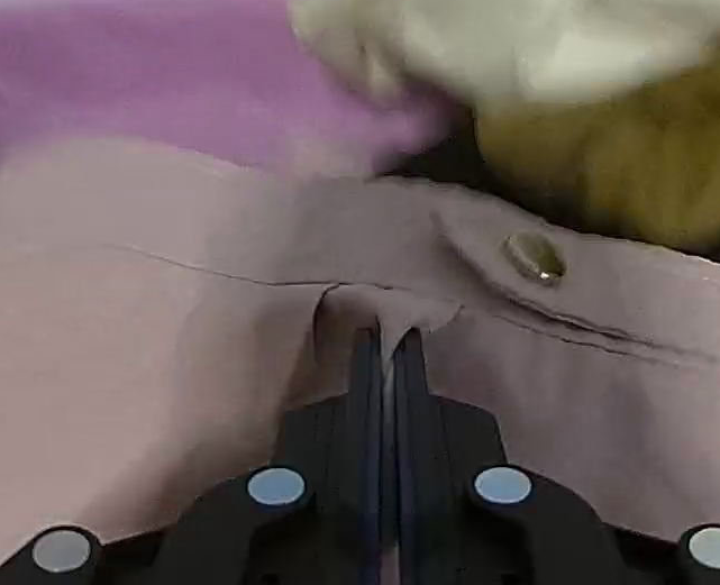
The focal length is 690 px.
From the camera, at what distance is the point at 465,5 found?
0.201m

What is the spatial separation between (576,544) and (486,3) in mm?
173

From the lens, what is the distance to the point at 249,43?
1.206 feet

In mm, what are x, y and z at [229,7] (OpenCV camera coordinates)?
(-75, -158, 362)

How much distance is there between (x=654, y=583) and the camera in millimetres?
67

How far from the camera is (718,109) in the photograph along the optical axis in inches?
7.89

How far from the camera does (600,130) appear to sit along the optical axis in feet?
0.677

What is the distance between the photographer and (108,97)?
0.424 metres

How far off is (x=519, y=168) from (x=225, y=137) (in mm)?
198

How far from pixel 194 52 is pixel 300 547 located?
14.36 inches

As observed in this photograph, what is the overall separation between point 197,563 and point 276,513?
1.1cm

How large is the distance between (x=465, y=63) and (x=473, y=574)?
175 mm

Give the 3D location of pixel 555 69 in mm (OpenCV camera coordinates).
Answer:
(58, -65, 192)

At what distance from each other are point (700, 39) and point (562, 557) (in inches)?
6.62

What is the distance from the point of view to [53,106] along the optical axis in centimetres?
44.0

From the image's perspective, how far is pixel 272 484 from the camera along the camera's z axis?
0.079 meters

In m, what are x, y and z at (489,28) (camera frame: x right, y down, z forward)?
(0.040, -0.080, 0.198)

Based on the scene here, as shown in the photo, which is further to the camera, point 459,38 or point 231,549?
point 459,38

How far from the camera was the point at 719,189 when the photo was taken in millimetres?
202
